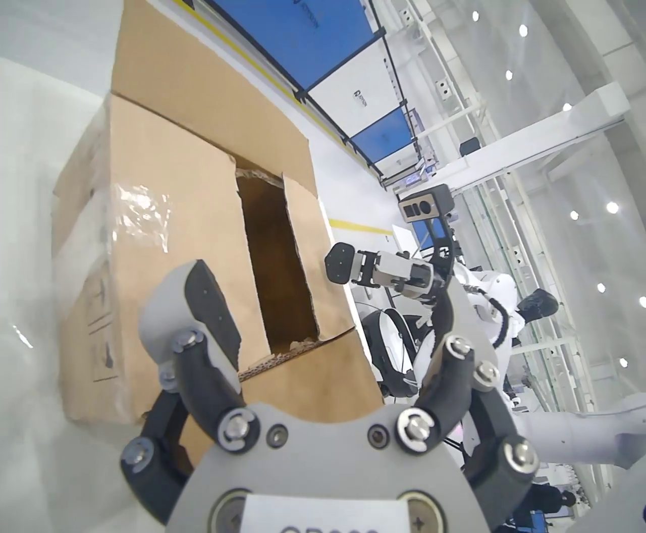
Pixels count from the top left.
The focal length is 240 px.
Query: How far off is the box at pixel 166,211 from whoever took this picture (millimeters)?
Result: approximately 176 millimeters
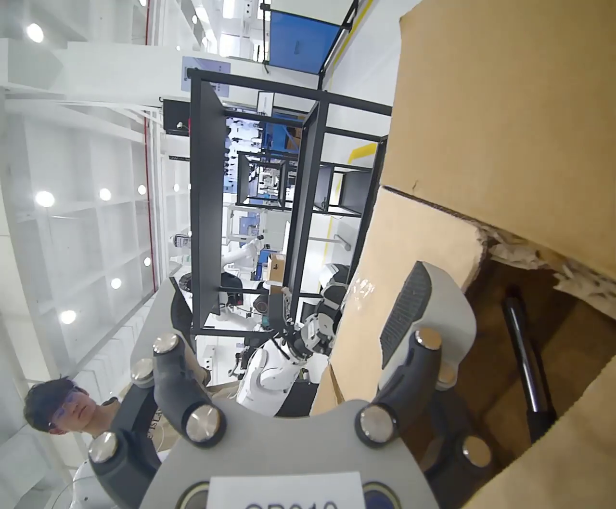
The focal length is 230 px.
Query: How far off is the spot at pixel 483,163 from whoever took this picture (millimeters)?
Result: approximately 99 millimeters
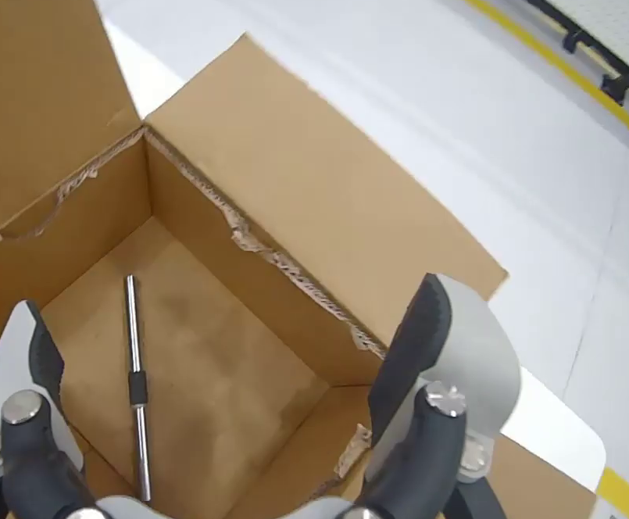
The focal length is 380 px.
Query: How far off is the metal rod at pixel 138,381 from whoever took this picture (millimeters)?
Result: approximately 349 millimeters
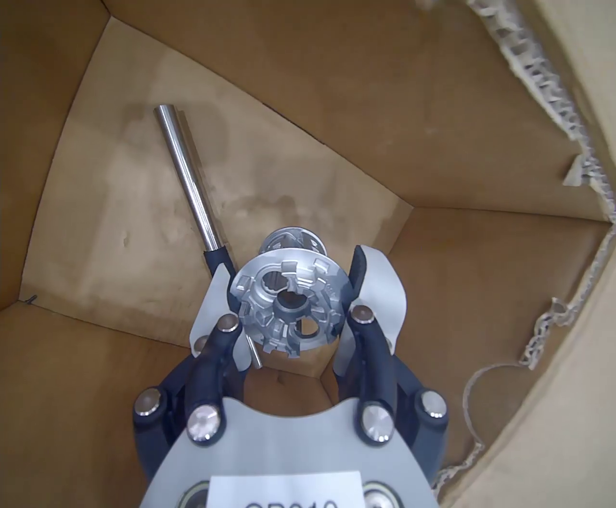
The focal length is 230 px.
Query: How far off is the shiny metal rod at pixel 185,173 from whoever took this picture (millimeters)?
Result: approximately 167 millimeters
